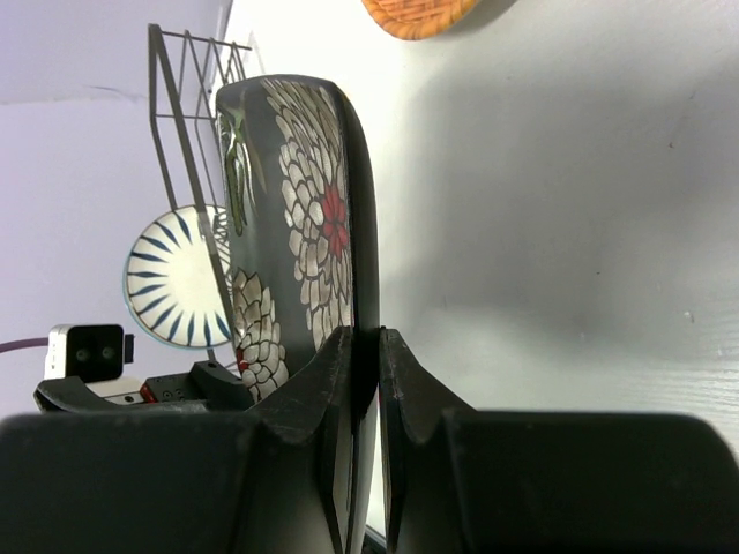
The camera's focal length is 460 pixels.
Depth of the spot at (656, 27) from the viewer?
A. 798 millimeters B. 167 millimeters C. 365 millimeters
B. 167 millimeters

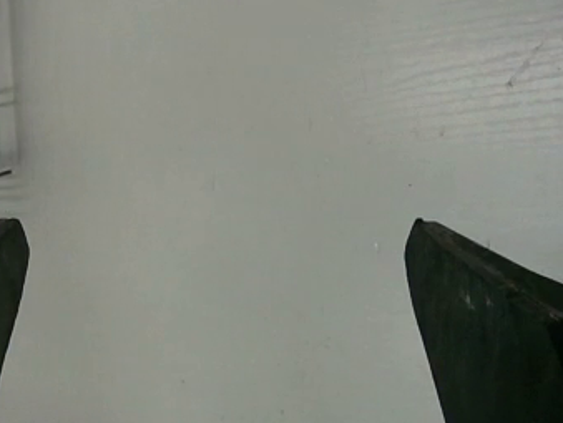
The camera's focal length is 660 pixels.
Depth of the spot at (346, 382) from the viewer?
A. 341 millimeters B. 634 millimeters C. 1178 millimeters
A. 341 millimeters

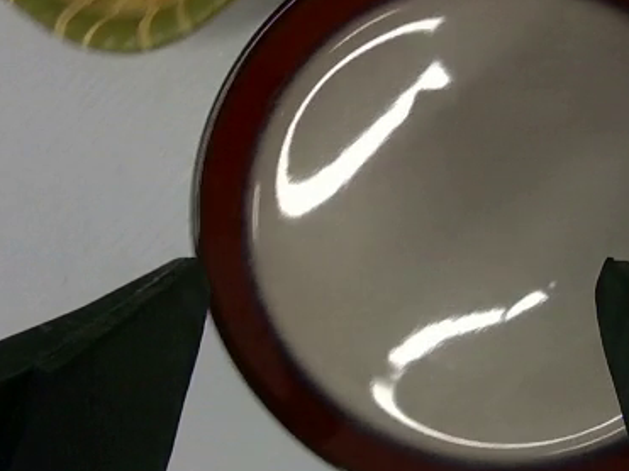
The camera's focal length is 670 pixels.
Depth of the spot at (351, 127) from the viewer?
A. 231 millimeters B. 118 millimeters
A. 231 millimeters

